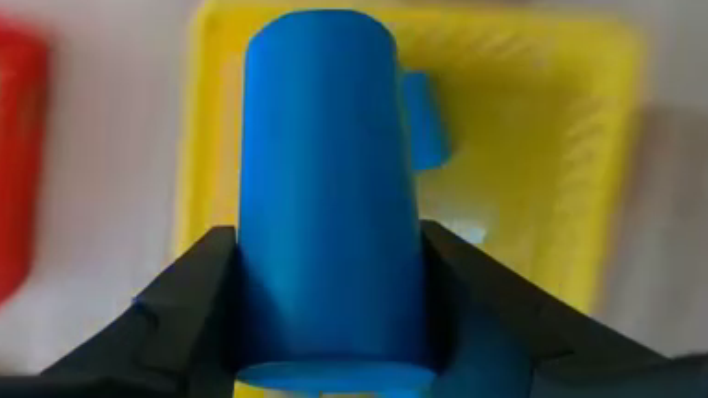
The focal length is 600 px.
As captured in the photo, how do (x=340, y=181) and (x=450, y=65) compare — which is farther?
(x=450, y=65)

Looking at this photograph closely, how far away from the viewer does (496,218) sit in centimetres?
21.1

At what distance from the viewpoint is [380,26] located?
10.7 cm

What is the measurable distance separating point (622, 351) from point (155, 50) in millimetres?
209

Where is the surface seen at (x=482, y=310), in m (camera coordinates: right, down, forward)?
(0.015, 0.013, 0.077)

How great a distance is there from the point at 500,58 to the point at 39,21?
0.194 meters

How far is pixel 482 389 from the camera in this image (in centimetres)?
7.7

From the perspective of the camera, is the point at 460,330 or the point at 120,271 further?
the point at 120,271

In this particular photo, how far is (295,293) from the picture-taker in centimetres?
8.4

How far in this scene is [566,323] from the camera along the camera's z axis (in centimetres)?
7.4

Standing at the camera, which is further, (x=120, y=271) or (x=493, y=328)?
(x=120, y=271)

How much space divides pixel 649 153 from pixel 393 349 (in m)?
0.145

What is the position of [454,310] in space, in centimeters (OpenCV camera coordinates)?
(1.3, 1.5, 8.3)

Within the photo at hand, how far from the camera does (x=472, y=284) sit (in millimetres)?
83

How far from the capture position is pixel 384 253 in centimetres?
8.8

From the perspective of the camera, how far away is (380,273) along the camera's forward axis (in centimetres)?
8.6

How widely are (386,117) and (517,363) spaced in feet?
0.148

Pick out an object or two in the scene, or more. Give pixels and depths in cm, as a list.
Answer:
- blue cylinder (327, 207): 8.9 cm
